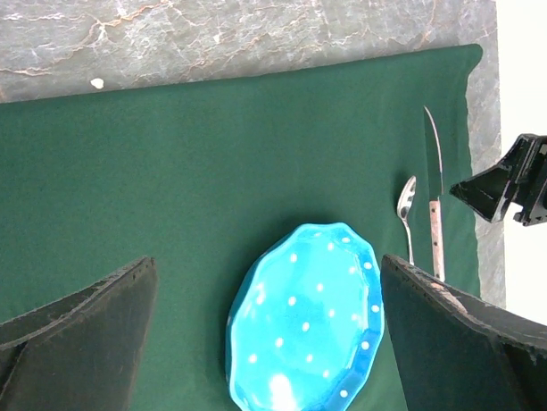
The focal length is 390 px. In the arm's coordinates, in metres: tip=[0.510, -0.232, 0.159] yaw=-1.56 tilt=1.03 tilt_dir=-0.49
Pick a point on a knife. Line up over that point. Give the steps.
Knife: at (432, 155)
Where the gripper would land: (138, 239)
Offset right in the image: about 0.383 m
Offset up in the image: about 0.084 m
Image right, in the arm's axes = (cos(yaw), sin(yaw)) = (cos(-1.56), sin(-1.56)) = (0.011, -1.000)
Image up, in the arm's axes = (-sin(yaw), cos(yaw)) = (1.000, 0.011)
Move = offset right * image right + offset up * image up = 0.383 * (0.011, -1.000) + 0.084 * (1.000, 0.011) = (0.088, -0.382) m
Target = tip + move = (0.510, -0.232) + (0.088, -0.382) = (0.598, -0.614) m
Distance to move = sqrt(0.088^2 + (-0.382)^2) = 0.392 m
Lined up to begin with (within 0.02 m)? 0.392 >= 0.02, so no
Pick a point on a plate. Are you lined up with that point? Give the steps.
Plate: at (306, 316)
Where the gripper would land: (138, 239)
Offset right in the image: about 0.154 m
Offset up in the image: about -0.082 m
Image right, in the arm's axes = (cos(yaw), sin(yaw)) = (cos(-1.56), sin(-1.56)) = (0.011, -1.000)
Image up, in the arm's axes = (-sin(yaw), cos(yaw)) = (1.000, 0.011)
Move = offset right * image right + offset up * image up = 0.154 * (0.011, -1.000) + (-0.082) * (1.000, 0.011) = (-0.080, -0.155) m
Target = tip + move = (0.510, -0.232) + (-0.080, -0.155) = (0.430, -0.387) m
Distance to move = sqrt((-0.080)^2 + (-0.155)^2) = 0.174 m
Lined up (within 0.02 m)? 0.174 >= 0.02, so no
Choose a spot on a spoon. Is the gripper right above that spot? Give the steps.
Spoon: at (409, 191)
Where the gripper would land: (138, 239)
Offset right in the image: about 0.310 m
Offset up in the image: about 0.036 m
Image right, in the arm's axes = (cos(yaw), sin(yaw)) = (cos(-1.56), sin(-1.56)) = (0.011, -1.000)
Image up, in the arm's axes = (-sin(yaw), cos(yaw)) = (1.000, 0.011)
Move = offset right * image right + offset up * image up = 0.310 * (0.011, -1.000) + 0.036 * (1.000, 0.011) = (0.039, -0.310) m
Target = tip + move = (0.510, -0.232) + (0.039, -0.310) = (0.549, -0.542) m
Distance to move = sqrt(0.039^2 + (-0.310)^2) = 0.312 m
Lined up (within 0.02 m)? 0.312 >= 0.02, so no
